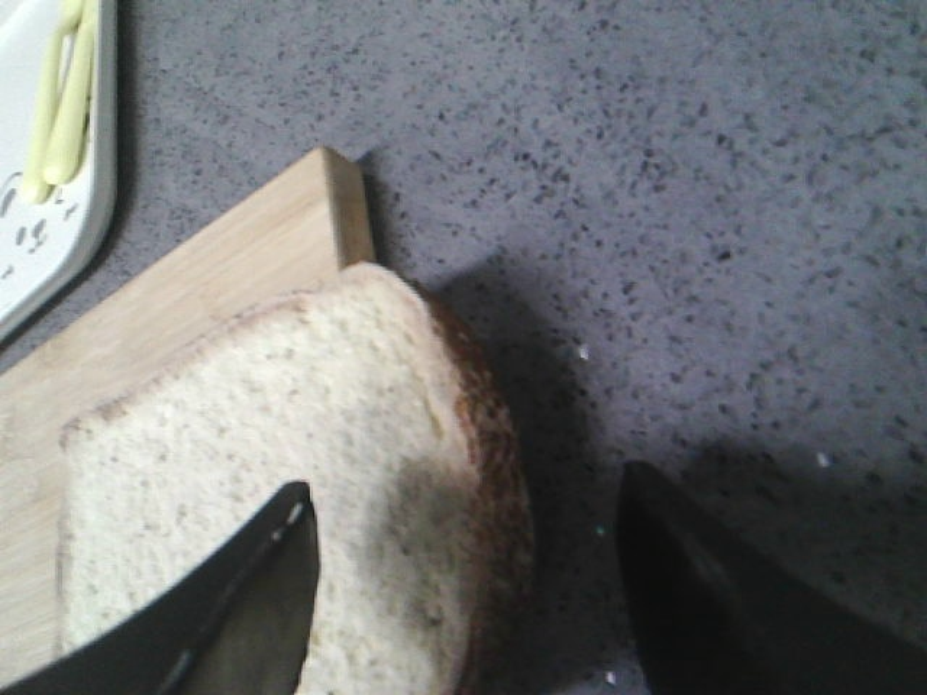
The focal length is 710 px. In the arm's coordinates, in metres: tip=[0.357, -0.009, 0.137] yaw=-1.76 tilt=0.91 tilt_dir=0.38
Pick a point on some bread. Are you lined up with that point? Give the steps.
Bread: at (352, 387)
Going straight down, the gripper lands at: (505, 530)
Offset right in the image ≈ -0.033 m
Offset up in the image ≈ 0.031 m
Image right, in the arm's axes = (cos(yaw), sin(yaw)) = (cos(-1.76), sin(-1.76)) = (-0.188, -0.982)
Image up, in the arm's axes = (-sin(yaw), cos(yaw)) = (0.982, -0.188)
Move = offset right × image right + offset up × image up = -0.033 × (-0.188, -0.982) + 0.031 × (0.982, -0.188) = (0.037, 0.027) m
Goal = tip + move = (0.357, -0.009) + (0.037, 0.027) = (0.394, 0.018) m
Distance to move = √(0.037² + 0.027²) = 0.046 m
Lined up (within 0.02 m)? 0.046 ≥ 0.02, so no
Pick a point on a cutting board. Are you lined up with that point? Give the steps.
Cutting board: at (291, 235)
Going straight down, the gripper lands at: (505, 530)
Offset right in the image ≈ -0.077 m
Offset up in the image ≈ 0.088 m
Image right, in the arm's axes = (cos(yaw), sin(yaw)) = (cos(-1.76), sin(-1.76)) = (-0.188, -0.982)
Image up, in the arm's axes = (-sin(yaw), cos(yaw)) = (0.982, -0.188)
Move = offset right × image right + offset up × image up = -0.077 × (-0.188, -0.982) + 0.088 × (0.982, -0.188) = (0.101, 0.059) m
Goal = tip + move = (0.357, -0.009) + (0.101, 0.059) = (0.458, 0.050) m
Distance to move = √(0.101² + 0.059²) = 0.117 m
Lined up (within 0.02 m)? 0.117 ≥ 0.02, so no
